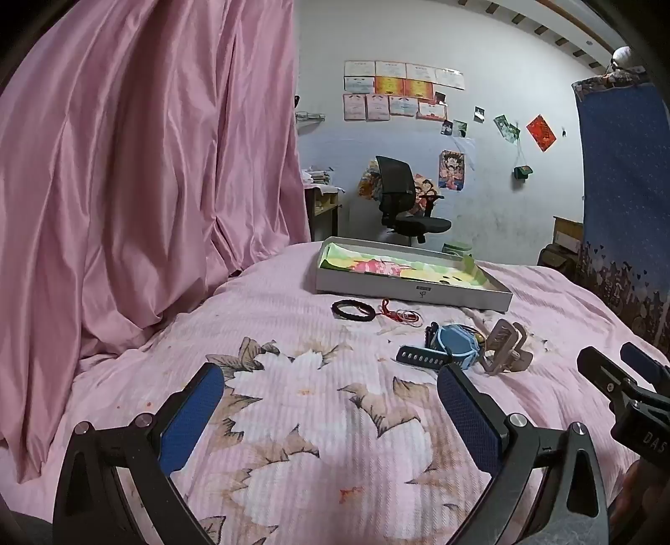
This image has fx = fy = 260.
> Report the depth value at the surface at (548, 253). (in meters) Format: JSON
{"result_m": 1.23}
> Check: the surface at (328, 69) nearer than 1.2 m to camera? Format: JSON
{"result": false}
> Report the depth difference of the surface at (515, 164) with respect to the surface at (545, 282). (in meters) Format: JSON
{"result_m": 1.26}
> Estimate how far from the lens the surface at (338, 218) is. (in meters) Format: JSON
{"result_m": 2.29}
